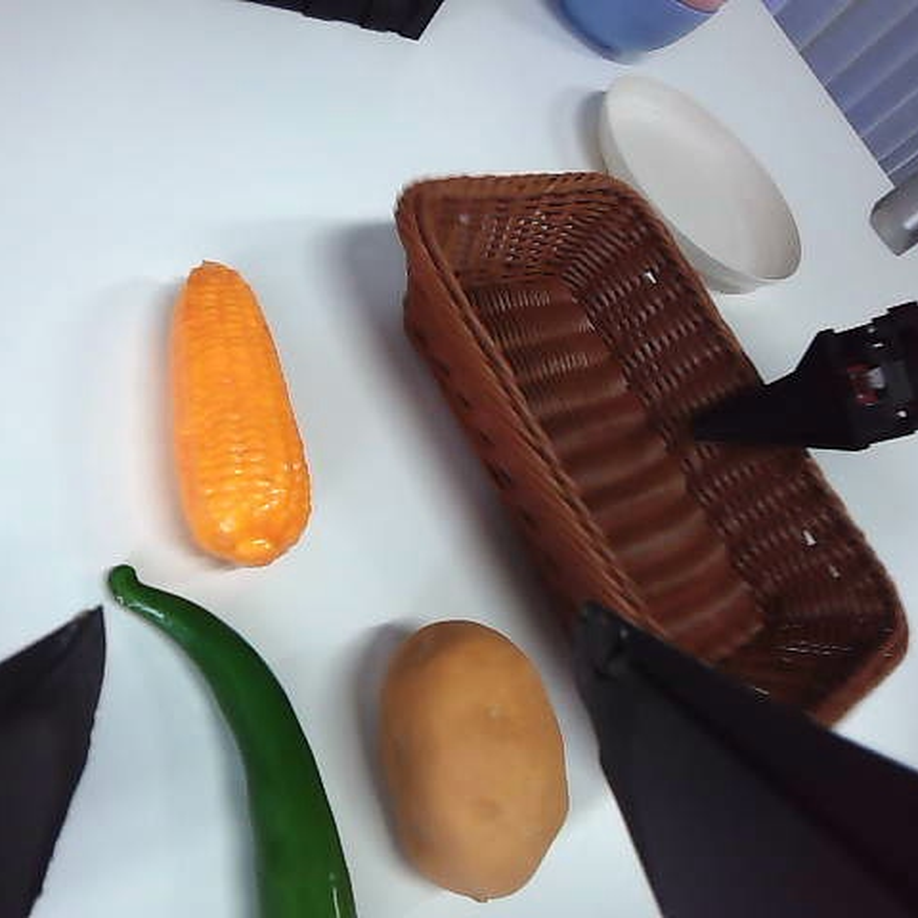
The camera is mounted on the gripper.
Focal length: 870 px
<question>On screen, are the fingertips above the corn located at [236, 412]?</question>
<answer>no</answer>
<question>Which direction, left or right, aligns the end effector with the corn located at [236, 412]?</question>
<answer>left</answer>
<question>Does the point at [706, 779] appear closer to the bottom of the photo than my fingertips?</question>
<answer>yes</answer>
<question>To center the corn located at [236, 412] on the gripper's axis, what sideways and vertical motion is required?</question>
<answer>left: 1.6 in and down: 1.0 in</answer>
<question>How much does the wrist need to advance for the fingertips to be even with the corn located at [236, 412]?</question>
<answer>7.7 in</answer>
